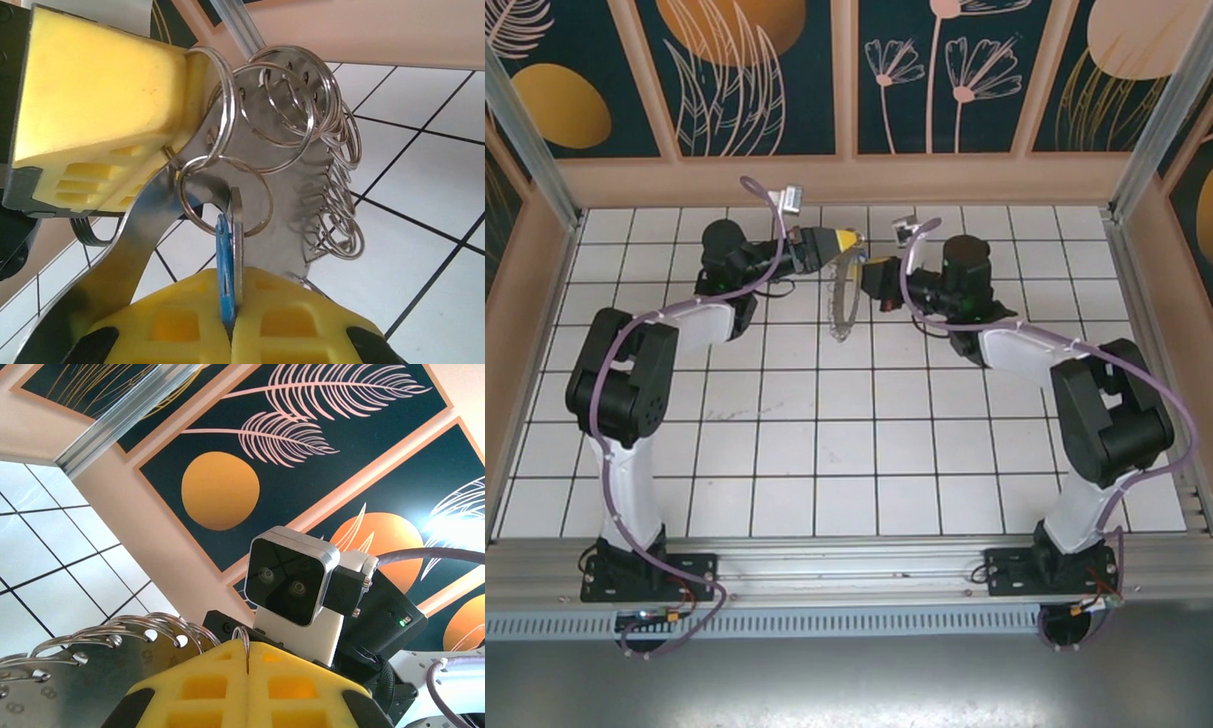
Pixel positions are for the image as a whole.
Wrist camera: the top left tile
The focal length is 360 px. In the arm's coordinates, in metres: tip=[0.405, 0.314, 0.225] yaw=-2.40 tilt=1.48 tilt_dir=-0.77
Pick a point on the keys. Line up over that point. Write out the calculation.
Keys: pixel (223, 249)
Going straight down, the gripper lands at: (230, 289)
Gap right in the picture: about 0.009 m
Gap up in the picture: about -0.006 m (as if seen from straight overhead; perspective puts the point's pixel above the landing spot)
Picture right, in the arm's axes = (cos(yaw), sin(yaw)) = (cos(-2.40), sin(-2.40)) = (-0.737, -0.675)
Picture up, in the arm's axes = (-sin(yaw), cos(yaw)) = (0.675, -0.737)
Move = gap right * picture right + gap up * picture up = 0.009 * (-0.737, -0.675) + (-0.006) * (0.675, -0.737) = (-0.011, -0.002) m
New position = tip + move = (0.405, 0.314) + (-0.011, -0.002) = (0.394, 0.312) m
Length of the move = sqrt((-0.011)^2 + (-0.002)^2) = 0.011 m
Lined up to begin with (within 0.02 m)? 0.011 < 0.02, so yes
